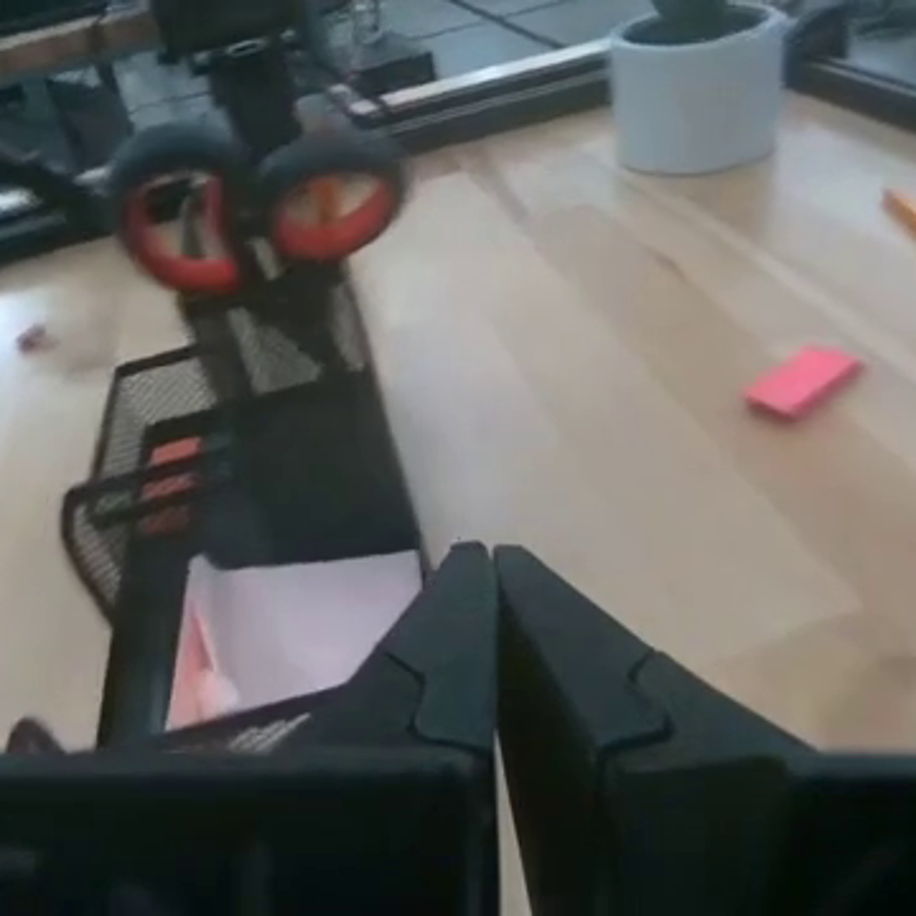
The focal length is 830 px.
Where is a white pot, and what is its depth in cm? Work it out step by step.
Pixel: (693, 90)
Opposite edges: (611, 94), (781, 85)
Apparent size = √((781 − 611)² + (94 − 85)²) = 170 px
Physical size ≈ 9.6 cm
Depth = focal length × physical size ÷ apparent size = 830 × 9.6 ÷ 170 = 46.9 cm
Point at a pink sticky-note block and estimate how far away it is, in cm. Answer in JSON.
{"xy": [795, 385], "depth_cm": 31.0}
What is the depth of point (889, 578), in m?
0.238
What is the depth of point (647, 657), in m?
0.074
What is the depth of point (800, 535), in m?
0.258
